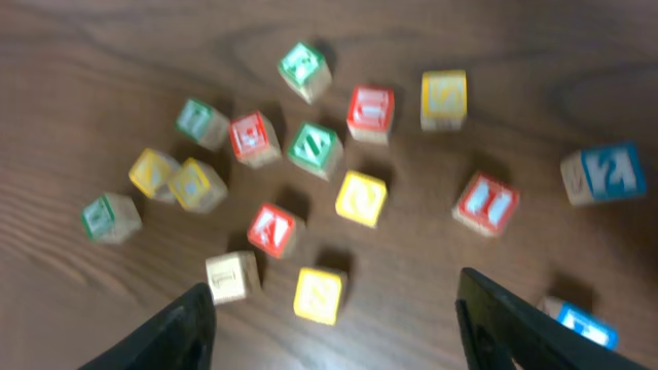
Query: How much jaw opening does the yellow-faced cube located at (x=362, y=195) require? Give it in cm.
Result: 3.1
Query: how far is the yellow-faced cube located at (x=362, y=195) from the block located at (x=601, y=170) in real life
Give it in cm.
Result: 15.0
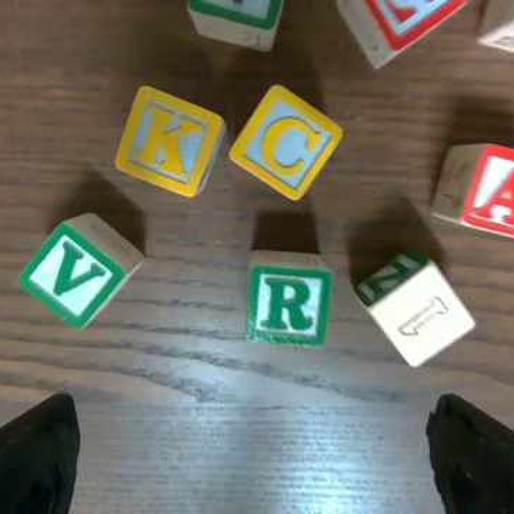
Query: How much jaw opening does the block located at (x=83, y=264) require? Give it in cm.
Result: 3.1
Query: how far is the block located at (x=83, y=264) from the yellow-faced cube located at (x=176, y=133) in real life
Give it in cm.
Result: 5.8
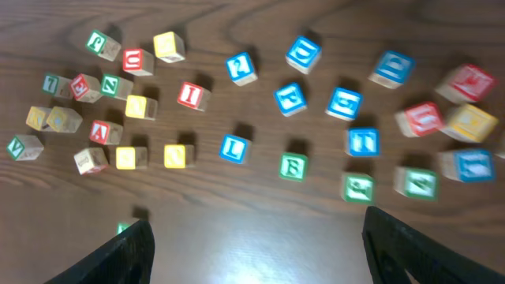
Query: how far is the block located at (x=395, y=66) from the yellow-faced cube located at (x=470, y=122) in real life
Give it in cm.
Result: 9.6
